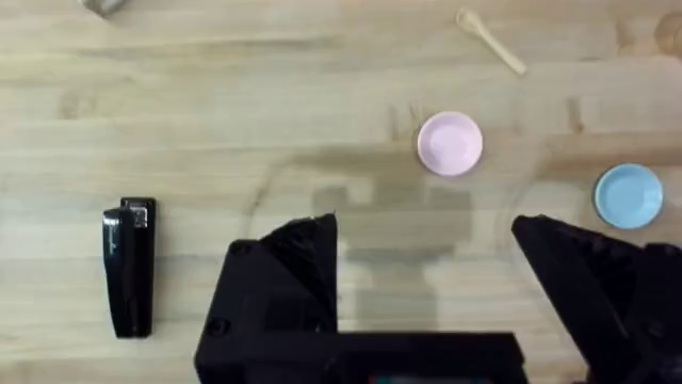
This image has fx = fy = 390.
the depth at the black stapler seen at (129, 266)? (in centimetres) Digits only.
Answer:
47.0
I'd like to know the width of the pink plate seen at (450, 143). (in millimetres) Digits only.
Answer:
81
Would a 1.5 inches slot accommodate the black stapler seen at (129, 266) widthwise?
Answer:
No
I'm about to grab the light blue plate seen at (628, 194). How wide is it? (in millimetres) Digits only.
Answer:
84
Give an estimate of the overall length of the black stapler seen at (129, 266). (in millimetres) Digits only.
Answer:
174
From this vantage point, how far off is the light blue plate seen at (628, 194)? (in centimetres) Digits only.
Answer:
47.9
